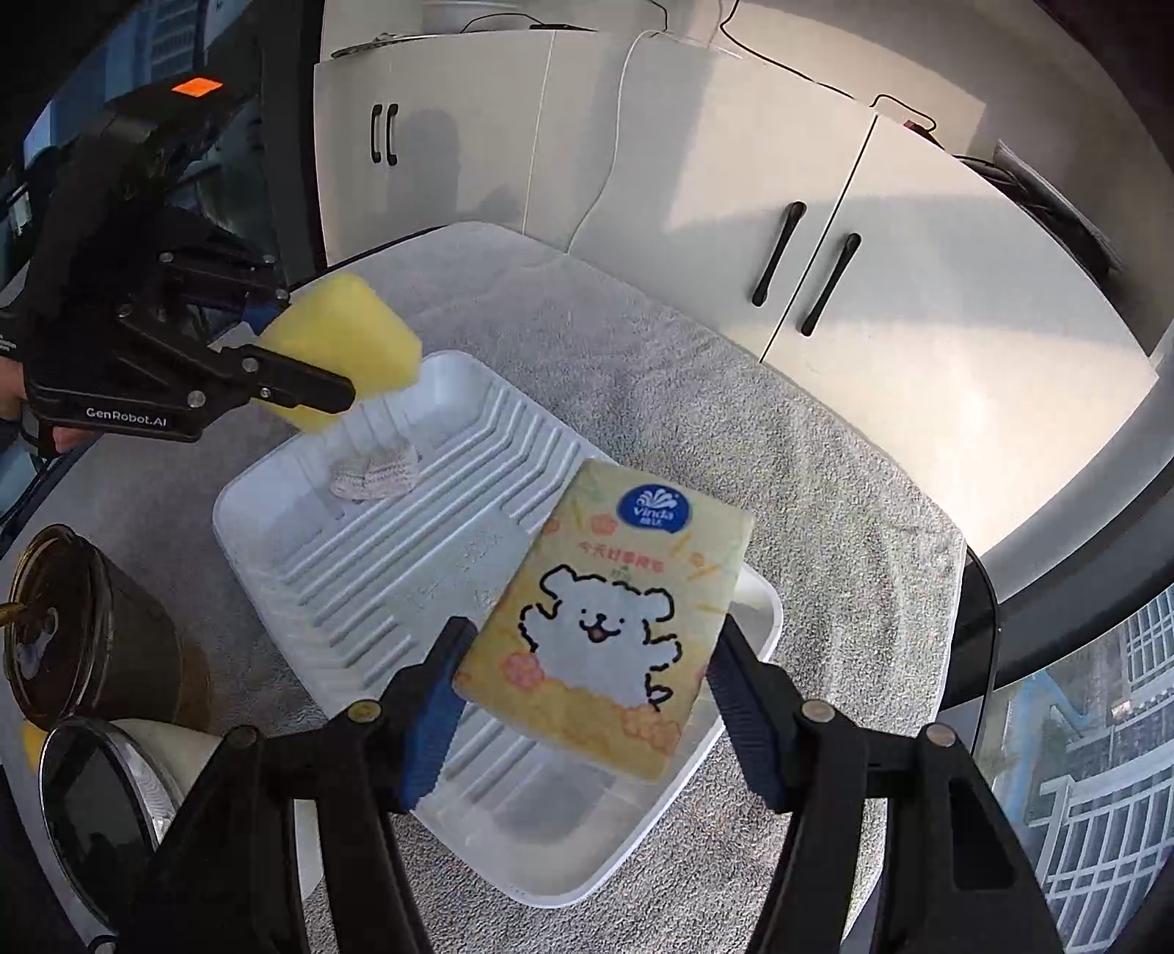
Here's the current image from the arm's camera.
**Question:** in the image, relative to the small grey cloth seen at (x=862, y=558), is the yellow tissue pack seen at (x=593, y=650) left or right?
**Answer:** Left.

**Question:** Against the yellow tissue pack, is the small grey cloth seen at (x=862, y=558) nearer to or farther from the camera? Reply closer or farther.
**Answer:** Farther.

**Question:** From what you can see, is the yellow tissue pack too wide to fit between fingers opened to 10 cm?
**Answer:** No.

